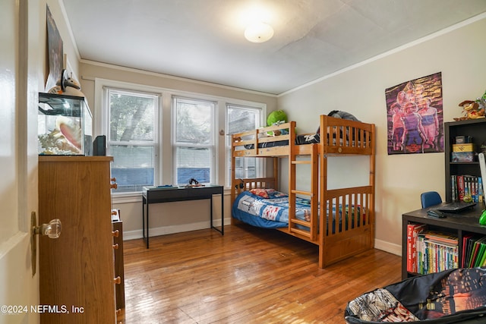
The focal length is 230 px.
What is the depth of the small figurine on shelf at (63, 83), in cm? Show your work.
Edge pixels: (47, 91), (81, 91)
True size ≈ 23.8 cm
Apparent size = 81 - 47 = 34 px
Distance = focal length × true size / apparent size = 230 × 23.8 / 34 = 161.0 cm
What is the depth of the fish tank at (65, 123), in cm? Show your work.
Edge pixels: (64, 94), (64, 155)
True size ≈ 29.8 cm
Apparent size = 155 - 94 = 61 px
Distance = focal length × true size / apparent size = 230 × 29.8 / 61 = 112.4 cm
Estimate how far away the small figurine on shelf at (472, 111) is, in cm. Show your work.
Edge pixels: (454, 118), (485, 114)
True size ≈ 28.6 cm
Apparent size = √((485 - 454)² + (118 - 114)²) = 31 px
Distance = focal length × true size / apparent size = 230 × 28.6 / 31 = 212.2 cm
